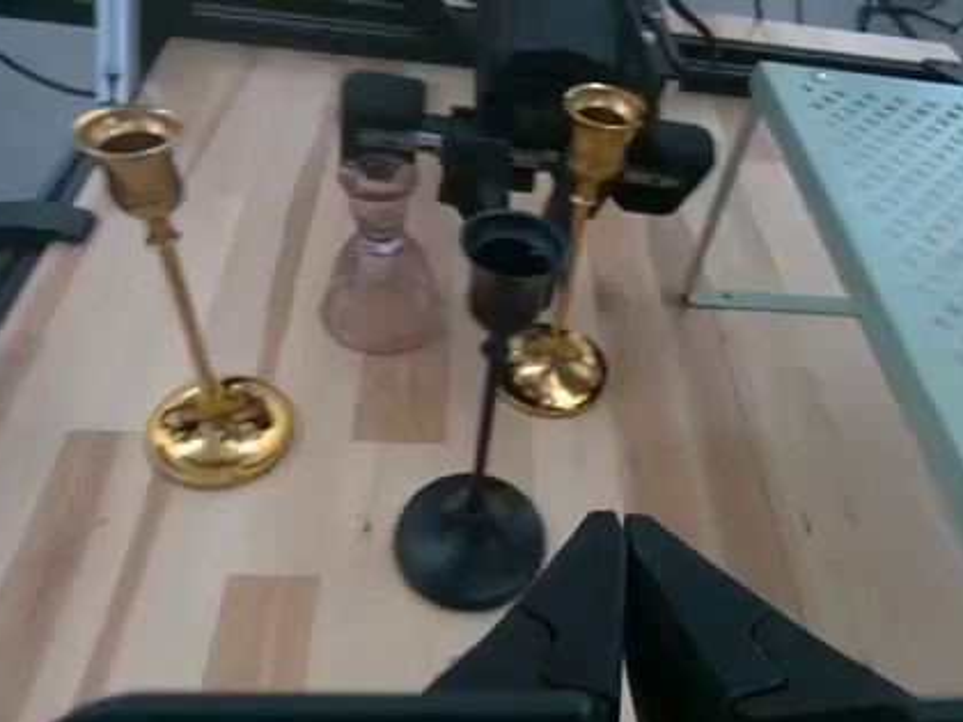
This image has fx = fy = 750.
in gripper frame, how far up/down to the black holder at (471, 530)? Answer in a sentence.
Shift 0.106m down.
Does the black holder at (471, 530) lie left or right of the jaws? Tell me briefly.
Left, judging by the image.
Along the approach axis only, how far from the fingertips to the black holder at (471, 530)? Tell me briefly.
Approx. 0.195m.
